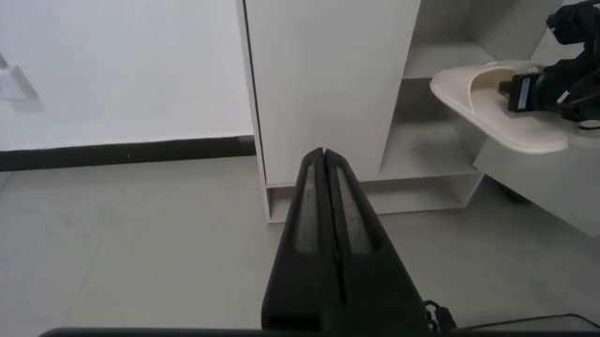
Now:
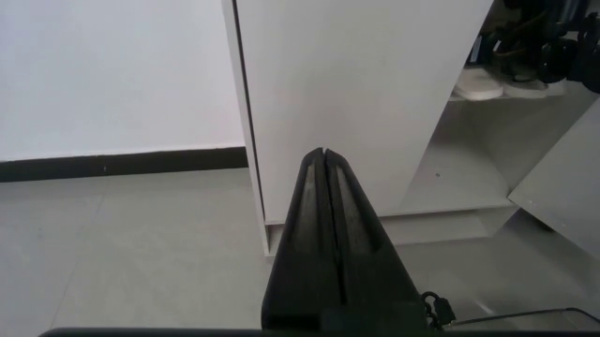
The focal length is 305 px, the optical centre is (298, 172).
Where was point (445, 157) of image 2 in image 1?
[418, 136]
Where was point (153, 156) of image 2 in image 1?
[172, 145]
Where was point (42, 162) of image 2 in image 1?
[78, 150]
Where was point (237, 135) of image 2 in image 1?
[244, 125]
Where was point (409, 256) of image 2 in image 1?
[392, 222]
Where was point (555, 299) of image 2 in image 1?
[516, 253]
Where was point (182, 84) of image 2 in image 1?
[200, 80]
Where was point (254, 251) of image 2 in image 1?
[259, 219]
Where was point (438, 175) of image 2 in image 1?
[412, 150]
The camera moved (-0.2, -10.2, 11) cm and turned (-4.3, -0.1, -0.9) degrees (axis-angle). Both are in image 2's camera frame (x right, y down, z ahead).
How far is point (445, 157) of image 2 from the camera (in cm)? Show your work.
In image 1: (418, 136)
Lens distortion: small
With the camera's turn undone = (418, 136) rotated by (4.3, 0.1, 0.9) degrees = (421, 114)
Parallax in y = 114 − 157 = -43 px
Pixels from centre = 114 − 172 = -58 px
Depth = (focal length × move down − pixels from centre × move ahead) / parallax = (305 × (-10.2) − (-58) × 11) / (-43) = (-3111 − (-638)) / (-43) = -2473 / (-43) = 57.5 cm
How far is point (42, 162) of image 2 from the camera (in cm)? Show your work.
In image 1: (78, 150)
Lens distortion: small
With the camera's turn undone = (78, 150) rotated by (4.3, 0.1, 0.9) degrees = (77, 123)
Parallax in y = 123 − 162 = -39 px
Pixels from centre = 123 − 172 = -49 px
Depth = (focal length × move down − pixels from centre × move ahead) / parallax = (305 × (-10.2) − (-49) × 11) / (-39) = (-3111 − (-539)) / (-39) = -2572 / (-39) = 65.9 cm
